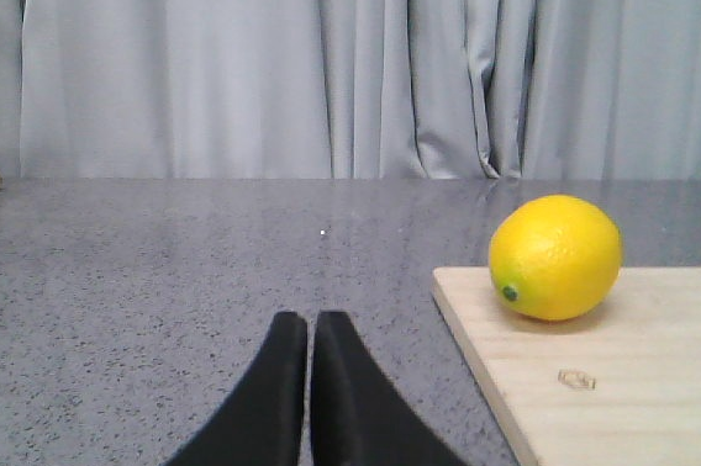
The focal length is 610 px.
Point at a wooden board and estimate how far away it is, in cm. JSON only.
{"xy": [595, 395], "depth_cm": 28.5}
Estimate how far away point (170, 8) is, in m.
0.712
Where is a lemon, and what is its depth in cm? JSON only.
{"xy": [555, 249], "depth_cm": 33.0}
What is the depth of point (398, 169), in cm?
74.7
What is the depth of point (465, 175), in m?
0.756
